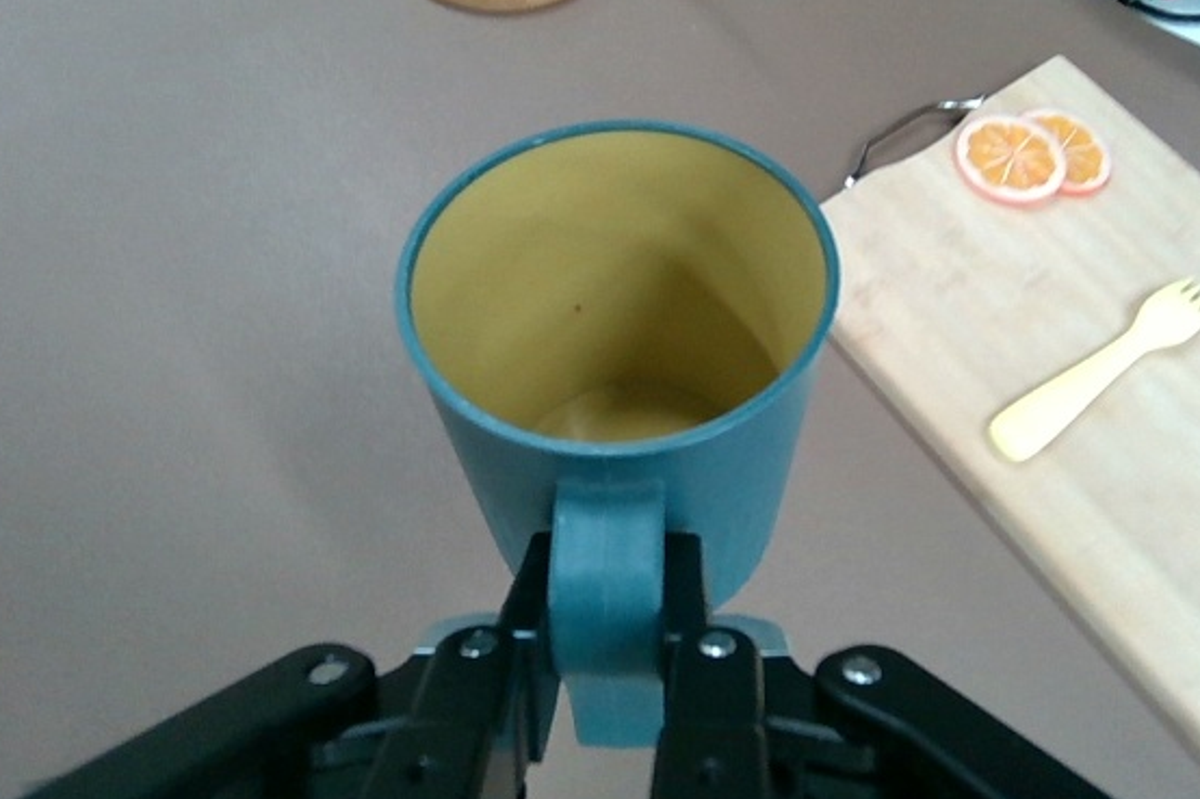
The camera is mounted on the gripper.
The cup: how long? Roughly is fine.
10 centimeters

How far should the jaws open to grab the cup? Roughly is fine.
7 centimeters

